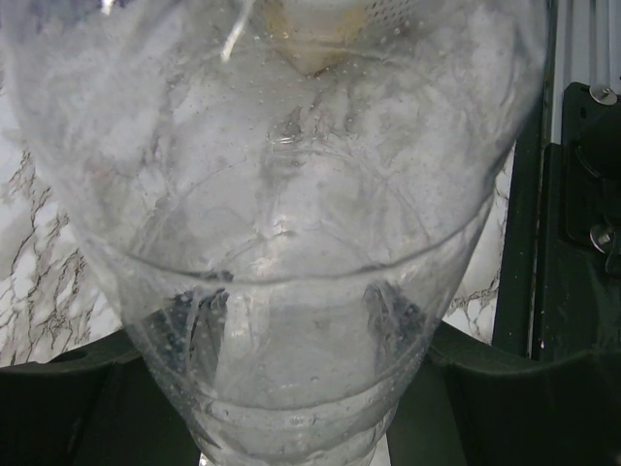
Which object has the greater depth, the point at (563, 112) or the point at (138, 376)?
the point at (563, 112)
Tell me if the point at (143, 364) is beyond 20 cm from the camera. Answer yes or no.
no
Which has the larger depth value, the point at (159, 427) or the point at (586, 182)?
the point at (586, 182)
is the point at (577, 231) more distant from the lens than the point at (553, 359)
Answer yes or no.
yes
